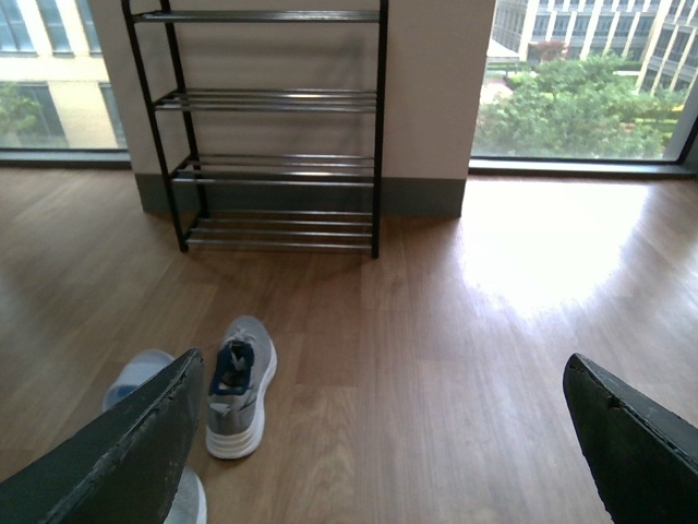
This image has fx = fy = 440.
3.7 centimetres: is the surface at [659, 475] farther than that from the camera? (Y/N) Y
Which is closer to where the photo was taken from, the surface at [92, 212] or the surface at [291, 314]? surface at [291, 314]
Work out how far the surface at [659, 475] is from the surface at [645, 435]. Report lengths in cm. 0.6
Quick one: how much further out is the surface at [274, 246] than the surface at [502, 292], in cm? 16.2
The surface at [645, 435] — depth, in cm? 7.5
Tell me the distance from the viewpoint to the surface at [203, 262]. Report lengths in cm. 106.2
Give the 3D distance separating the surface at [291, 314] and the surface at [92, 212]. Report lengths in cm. 79.1
